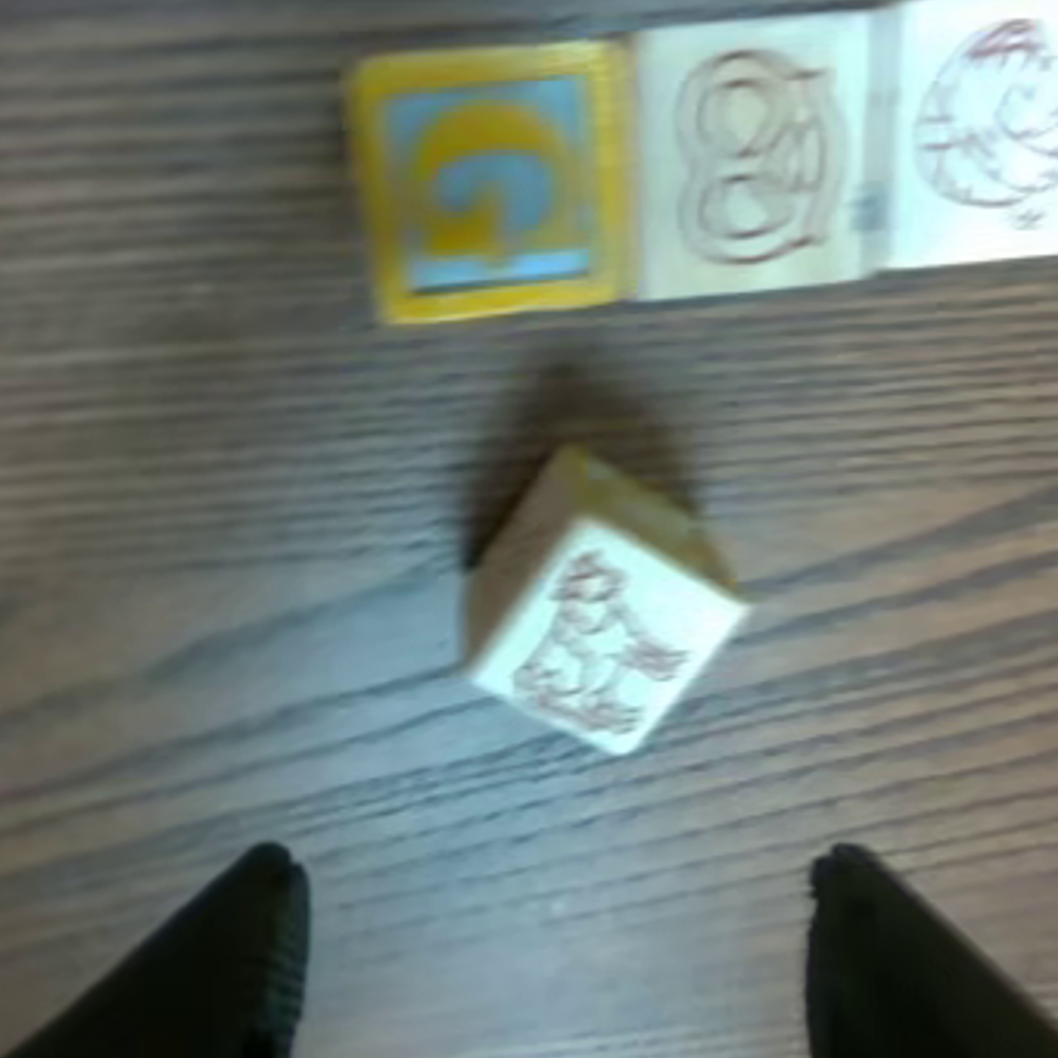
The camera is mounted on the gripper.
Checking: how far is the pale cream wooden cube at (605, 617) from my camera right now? 14.0 cm
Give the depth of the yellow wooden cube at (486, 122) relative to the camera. 11.3 cm
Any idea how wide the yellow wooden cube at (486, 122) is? 3.0 cm
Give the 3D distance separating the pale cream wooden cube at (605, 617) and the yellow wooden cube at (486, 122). 6.5 cm
